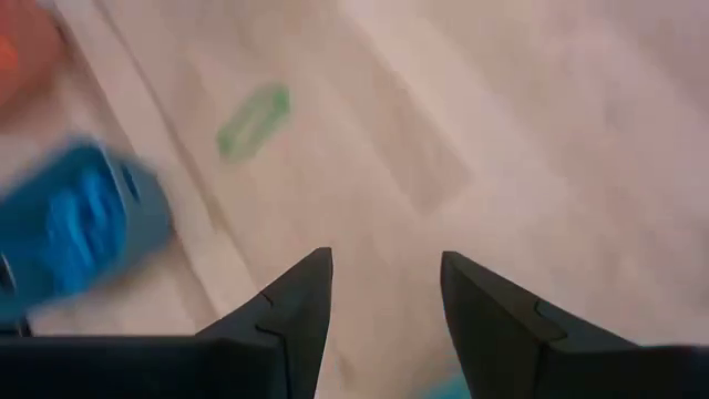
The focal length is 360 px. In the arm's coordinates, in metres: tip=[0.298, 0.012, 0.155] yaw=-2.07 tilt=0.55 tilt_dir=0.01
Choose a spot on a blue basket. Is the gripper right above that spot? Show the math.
Blue basket: at (141, 204)
Where the gripper would land: (433, 251)
Offset right in the picture ~ -0.222 m
Offset up in the picture ~ 0.036 m
Picture right, in the arm's axes = (cos(yaw), sin(yaw)) = (cos(-2.07), sin(-2.07)) = (-0.479, -0.878)
Picture up, in the arm's axes = (-sin(yaw), cos(yaw)) = (0.878, -0.479)
Move = offset right * picture right + offset up * picture up = -0.222 * (-0.479, -0.878) + 0.036 * (0.878, -0.479) = (0.138, 0.178) m
New position = tip + move = (0.298, 0.012) + (0.138, 0.178) = (0.436, 0.190) m
Length of the move = sqrt(0.138**2 + 0.178**2) = 0.225 m
Lined up (within 0.02 m)? 0.225 >= 0.02, so no
